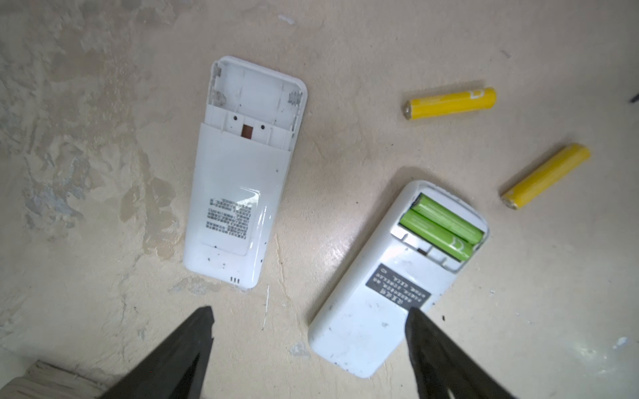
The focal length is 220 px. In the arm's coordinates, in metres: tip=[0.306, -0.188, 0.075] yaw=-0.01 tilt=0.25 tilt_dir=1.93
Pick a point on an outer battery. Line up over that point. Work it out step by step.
Outer battery: at (473, 100)
Spot straight below the gripper: (312, 249)
Offset right in the picture ≈ 0.085 m
Offset up in the picture ≈ 0.088 m
Picture right, in the arm's axes = (cos(yaw), sin(yaw)) = (cos(-0.01), sin(-0.01)) = (1.000, -0.010)
Picture up, in the arm's axes = (-sin(yaw), cos(yaw)) = (0.010, 1.000)
Move = offset right * picture right + offset up * picture up = 0.085 * (1.000, -0.010) + 0.088 * (0.010, 1.000) = (0.086, 0.087) m
Goal = tip + move = (0.306, -0.188) + (0.086, 0.087) = (0.392, -0.101) m
Distance to move = sqrt(0.086^2 + 0.087^2) = 0.122 m
Lined up before moving (within 0.02 m)? 0.122 >= 0.02, so no
